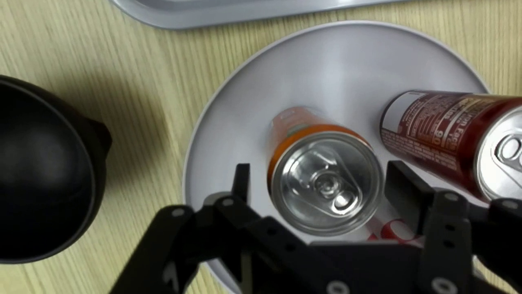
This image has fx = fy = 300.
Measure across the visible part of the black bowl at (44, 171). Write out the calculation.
Actual span ~ 10.0 cm
Edges: (56, 96), (56, 254)
Span in the image = 254 - 96 = 158 px
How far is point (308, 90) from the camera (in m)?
0.232
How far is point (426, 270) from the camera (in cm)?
7.4
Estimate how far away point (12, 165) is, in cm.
22.5
